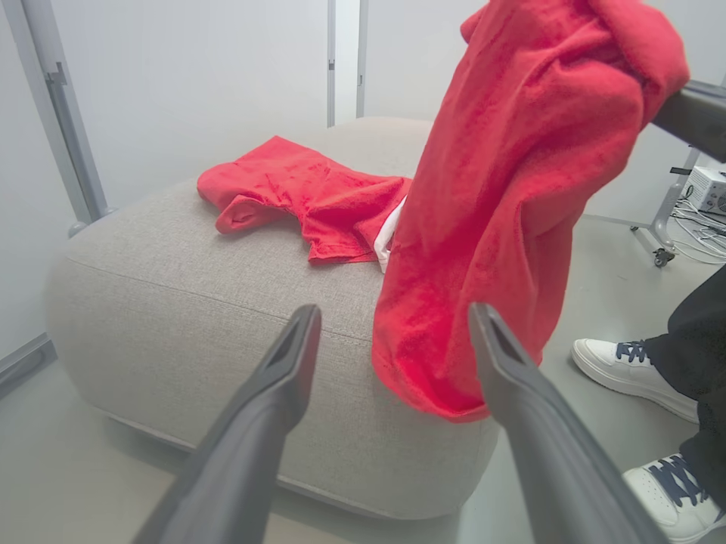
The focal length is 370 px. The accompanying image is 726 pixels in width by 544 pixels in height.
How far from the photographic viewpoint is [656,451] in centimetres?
57.5

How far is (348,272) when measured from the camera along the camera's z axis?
0.36 metres

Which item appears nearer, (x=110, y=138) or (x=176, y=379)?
(x=176, y=379)

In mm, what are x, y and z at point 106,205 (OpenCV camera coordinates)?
(-490, -127, 741)

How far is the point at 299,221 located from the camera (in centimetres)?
42.1

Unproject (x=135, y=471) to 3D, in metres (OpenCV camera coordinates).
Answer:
(-0.315, 0.277, 0.538)

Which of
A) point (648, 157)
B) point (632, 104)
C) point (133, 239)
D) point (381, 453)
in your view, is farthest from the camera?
point (648, 157)

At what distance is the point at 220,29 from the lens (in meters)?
0.89

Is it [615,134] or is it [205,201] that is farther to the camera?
[205,201]

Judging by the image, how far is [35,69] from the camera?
56.7cm

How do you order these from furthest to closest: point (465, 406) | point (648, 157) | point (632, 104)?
point (648, 157) > point (465, 406) > point (632, 104)

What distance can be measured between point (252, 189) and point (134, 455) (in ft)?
1.43

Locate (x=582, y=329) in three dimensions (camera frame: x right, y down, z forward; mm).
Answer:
(518, 137, 831)

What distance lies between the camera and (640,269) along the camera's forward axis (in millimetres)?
1074

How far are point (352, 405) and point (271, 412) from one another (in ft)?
0.90

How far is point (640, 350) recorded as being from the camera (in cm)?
65.8

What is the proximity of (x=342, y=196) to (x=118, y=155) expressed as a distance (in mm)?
591

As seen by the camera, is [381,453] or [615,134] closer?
[615,134]

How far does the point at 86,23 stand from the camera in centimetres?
61.4

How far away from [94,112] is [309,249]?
580mm

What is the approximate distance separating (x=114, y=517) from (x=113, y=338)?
10.30 inches

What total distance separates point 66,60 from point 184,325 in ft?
1.81

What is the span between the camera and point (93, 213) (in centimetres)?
71.9
